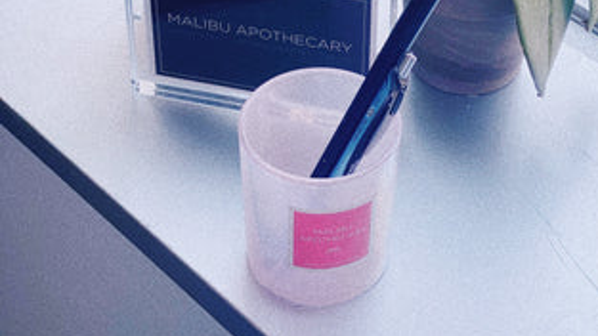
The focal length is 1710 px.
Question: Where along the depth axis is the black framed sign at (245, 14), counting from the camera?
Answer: Roughly 102.6 cm

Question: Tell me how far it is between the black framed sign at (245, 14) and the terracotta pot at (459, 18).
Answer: Roughly 12.8 cm

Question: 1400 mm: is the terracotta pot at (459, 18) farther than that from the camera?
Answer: Nope

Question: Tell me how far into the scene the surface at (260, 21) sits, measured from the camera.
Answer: Roughly 102.6 cm

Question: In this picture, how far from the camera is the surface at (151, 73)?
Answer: Roughly 107.5 cm

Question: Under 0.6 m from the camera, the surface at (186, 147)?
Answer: Nope

